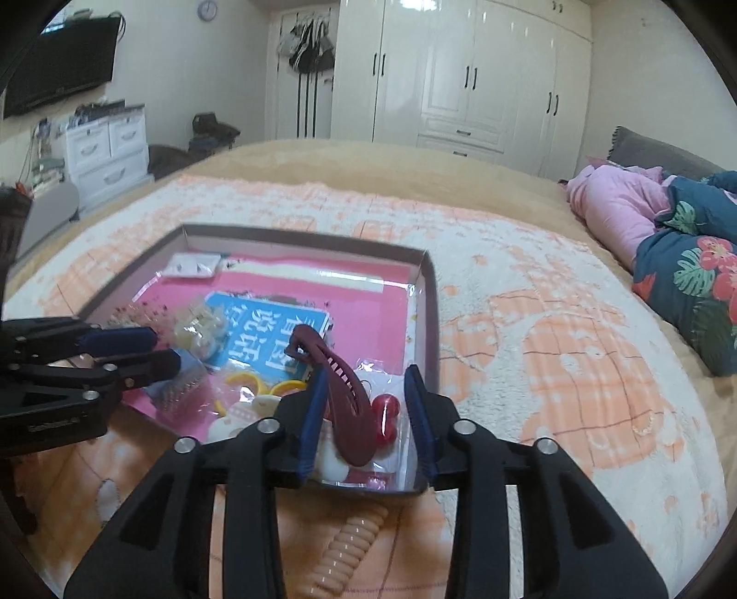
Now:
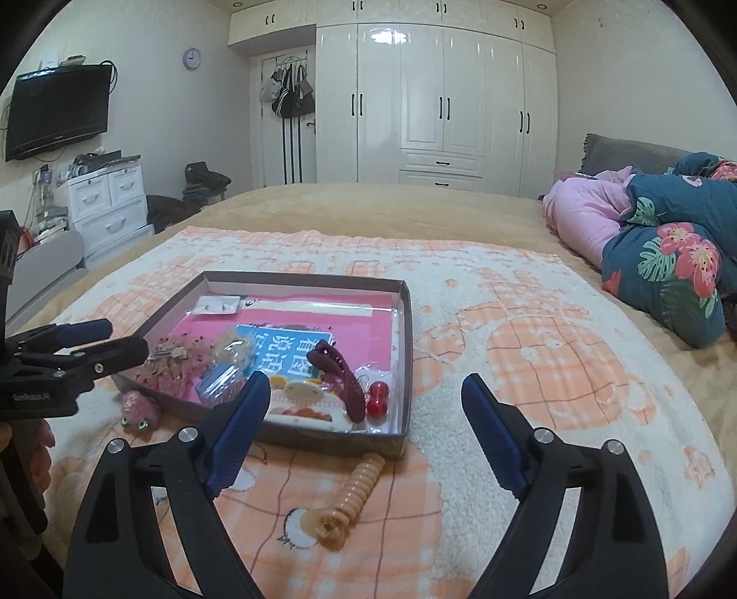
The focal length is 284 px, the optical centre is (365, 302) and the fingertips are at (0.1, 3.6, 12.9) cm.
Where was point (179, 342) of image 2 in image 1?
[136, 314]
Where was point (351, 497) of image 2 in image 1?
[336, 568]
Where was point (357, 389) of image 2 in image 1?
[353, 405]
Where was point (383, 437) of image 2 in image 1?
[386, 494]
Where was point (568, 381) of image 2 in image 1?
[608, 403]
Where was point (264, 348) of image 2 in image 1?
[239, 326]
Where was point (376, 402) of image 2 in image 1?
[381, 427]
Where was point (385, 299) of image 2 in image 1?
[400, 271]
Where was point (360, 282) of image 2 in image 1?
[370, 247]
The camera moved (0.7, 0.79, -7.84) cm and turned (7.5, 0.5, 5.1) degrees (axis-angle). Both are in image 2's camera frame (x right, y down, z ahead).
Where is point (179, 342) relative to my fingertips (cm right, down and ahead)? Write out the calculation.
Match in image 1: (136, 314)
Lens distortion: too large to triangulate
Depth by eye ~ 24.9 cm
Right of the camera ~ -19.6 cm
Down from the camera ~ 4.2 cm
From the fingertips = (right, down, depth) - fingertips = (-19.6, 4.2, 24.9) - (0.1, 3.6, 12.9) = (-19.7, 0.6, 12.0) cm
If I closed now, would that point be between the fingertips? no
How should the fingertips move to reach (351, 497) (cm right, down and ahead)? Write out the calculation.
Match in image 1: (336, 568)
Lens distortion: too large to triangulate
Depth by eye ~ 14.7 cm
Right of the camera ~ -0.9 cm
Down from the camera ~ 12.2 cm
From the fingertips = (right, down, depth) - fingertips = (-0.9, 12.2, 14.7) - (0.1, 3.6, 12.9) = (-1.0, 8.6, 1.8) cm
If I closed now, would that point be between the fingertips? no
